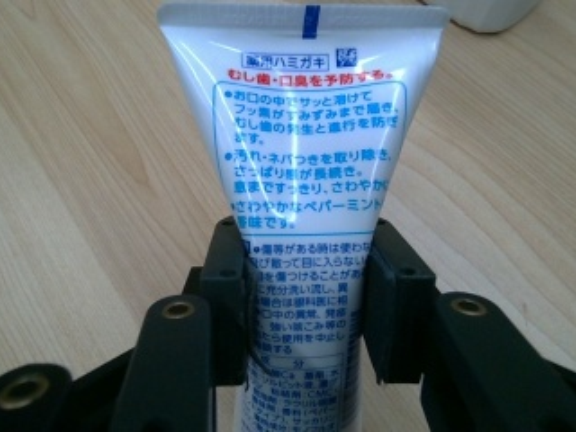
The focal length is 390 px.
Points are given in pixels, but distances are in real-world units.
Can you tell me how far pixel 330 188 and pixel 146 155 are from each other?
15.0 centimetres

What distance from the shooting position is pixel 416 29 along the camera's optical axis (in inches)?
2.91

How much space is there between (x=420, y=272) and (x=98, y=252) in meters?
0.157

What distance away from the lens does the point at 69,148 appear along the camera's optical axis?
201 mm

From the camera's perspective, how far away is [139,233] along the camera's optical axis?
0.185 m

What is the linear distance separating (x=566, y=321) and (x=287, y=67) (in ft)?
0.578

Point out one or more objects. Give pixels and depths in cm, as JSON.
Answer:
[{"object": "white toothpaste tube", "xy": [306, 152], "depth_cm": 7.5}]

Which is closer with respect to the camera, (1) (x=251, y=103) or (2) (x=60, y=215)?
(1) (x=251, y=103)

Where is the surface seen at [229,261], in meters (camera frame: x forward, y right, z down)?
(0.076, -0.012, 0.009)

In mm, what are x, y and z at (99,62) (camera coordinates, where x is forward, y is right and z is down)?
(222, -110, -90)

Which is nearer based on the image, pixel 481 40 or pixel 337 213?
pixel 337 213

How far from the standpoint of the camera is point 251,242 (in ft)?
0.263

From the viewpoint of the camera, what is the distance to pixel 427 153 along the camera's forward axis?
20.5cm

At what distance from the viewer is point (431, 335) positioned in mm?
71

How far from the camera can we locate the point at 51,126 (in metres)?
0.206

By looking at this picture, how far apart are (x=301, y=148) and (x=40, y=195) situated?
0.172 meters

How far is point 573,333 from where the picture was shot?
17.4 centimetres

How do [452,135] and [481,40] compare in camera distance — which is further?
[481,40]
